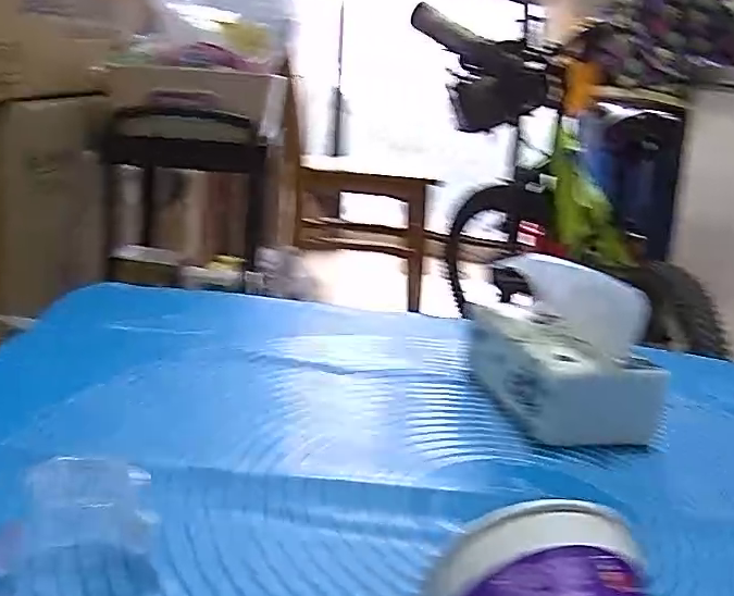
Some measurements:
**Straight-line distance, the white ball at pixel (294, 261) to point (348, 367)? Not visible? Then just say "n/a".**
n/a

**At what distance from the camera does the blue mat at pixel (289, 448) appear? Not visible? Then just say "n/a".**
41.8 cm

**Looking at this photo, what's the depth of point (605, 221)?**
118.4 cm

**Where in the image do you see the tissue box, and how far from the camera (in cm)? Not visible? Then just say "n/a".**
(567, 377), 45.0 cm

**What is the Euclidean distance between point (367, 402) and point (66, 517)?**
25.3 cm

